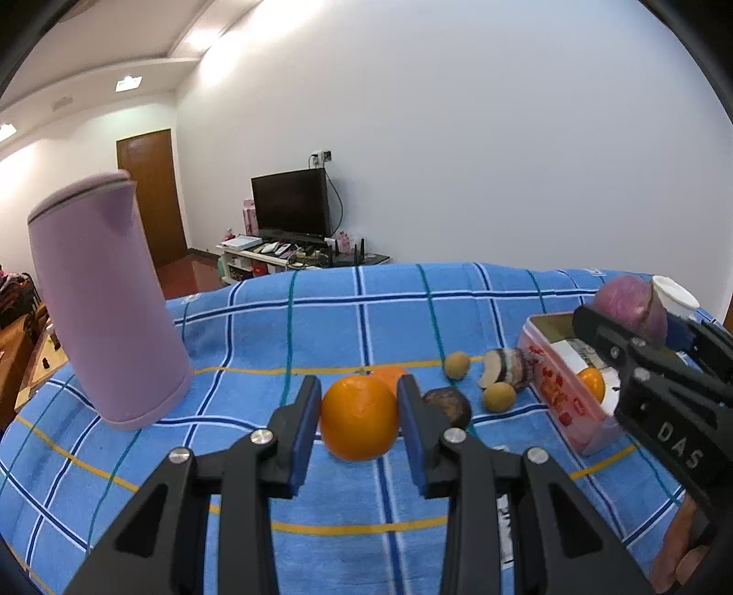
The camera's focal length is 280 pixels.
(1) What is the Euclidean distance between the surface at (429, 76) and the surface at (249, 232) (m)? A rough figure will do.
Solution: 1.89 meters
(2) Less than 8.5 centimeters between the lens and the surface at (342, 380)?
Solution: Nope
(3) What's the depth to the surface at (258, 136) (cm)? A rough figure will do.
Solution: 189 centimeters
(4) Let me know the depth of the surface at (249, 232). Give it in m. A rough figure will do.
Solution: 2.27 meters
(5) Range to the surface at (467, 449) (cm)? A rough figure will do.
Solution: 7 centimeters
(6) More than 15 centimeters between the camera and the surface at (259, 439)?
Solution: Nope
